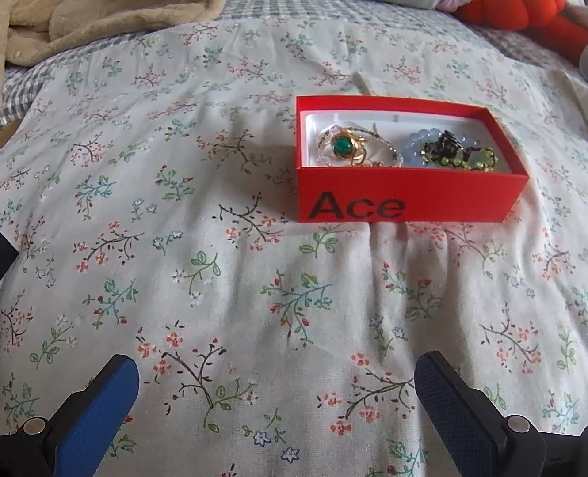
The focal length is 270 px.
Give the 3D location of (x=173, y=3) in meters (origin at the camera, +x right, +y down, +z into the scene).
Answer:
(-0.216, -0.445, 0.462)

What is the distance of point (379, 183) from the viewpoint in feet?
0.707

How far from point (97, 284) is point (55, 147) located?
239mm

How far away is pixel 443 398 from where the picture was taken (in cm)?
8.5

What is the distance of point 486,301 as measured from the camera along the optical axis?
19.9cm

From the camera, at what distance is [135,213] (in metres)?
0.249

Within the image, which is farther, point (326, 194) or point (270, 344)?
point (326, 194)

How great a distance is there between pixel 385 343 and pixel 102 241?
224mm

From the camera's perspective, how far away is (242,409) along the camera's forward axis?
0.164m

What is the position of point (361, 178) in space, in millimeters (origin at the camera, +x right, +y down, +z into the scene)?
(45, -40, 212)

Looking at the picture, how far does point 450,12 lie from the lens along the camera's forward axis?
62.2cm

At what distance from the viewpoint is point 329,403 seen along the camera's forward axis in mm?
168

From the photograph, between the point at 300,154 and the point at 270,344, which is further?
the point at 300,154

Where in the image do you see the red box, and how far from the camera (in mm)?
(405, 199), 227 mm

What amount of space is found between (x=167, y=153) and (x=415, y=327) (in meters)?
0.267

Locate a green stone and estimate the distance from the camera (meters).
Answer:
(342, 147), 0.236 meters

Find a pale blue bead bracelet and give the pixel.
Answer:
(418, 147)

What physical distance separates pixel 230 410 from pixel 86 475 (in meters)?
0.115

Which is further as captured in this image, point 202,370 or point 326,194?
point 326,194

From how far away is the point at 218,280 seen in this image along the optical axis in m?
0.218
